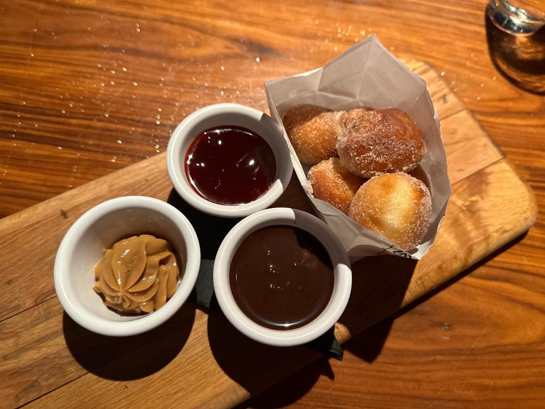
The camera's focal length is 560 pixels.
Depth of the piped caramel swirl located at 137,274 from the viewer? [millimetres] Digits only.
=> 257
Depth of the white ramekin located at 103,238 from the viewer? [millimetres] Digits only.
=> 268
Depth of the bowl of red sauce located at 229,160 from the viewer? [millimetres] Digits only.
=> 288
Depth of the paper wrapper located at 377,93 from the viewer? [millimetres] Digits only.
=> 313
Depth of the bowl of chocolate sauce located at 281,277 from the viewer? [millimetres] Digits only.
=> 264
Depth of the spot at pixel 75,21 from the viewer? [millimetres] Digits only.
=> 350
